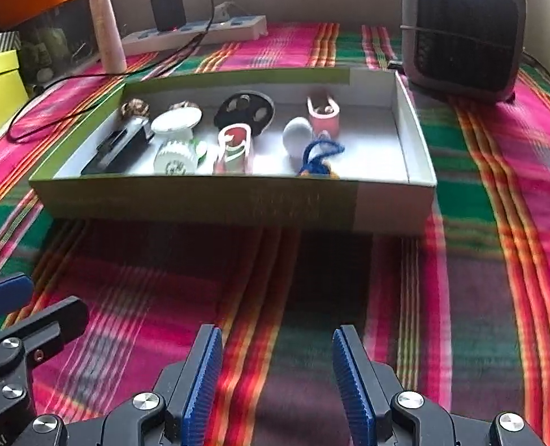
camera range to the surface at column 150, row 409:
2.8 inches
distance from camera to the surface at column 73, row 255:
7.3 inches
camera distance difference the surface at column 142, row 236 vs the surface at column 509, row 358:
2.8 inches
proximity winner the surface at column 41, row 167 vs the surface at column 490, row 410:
the surface at column 490, row 410
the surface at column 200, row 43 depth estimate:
18.3 inches
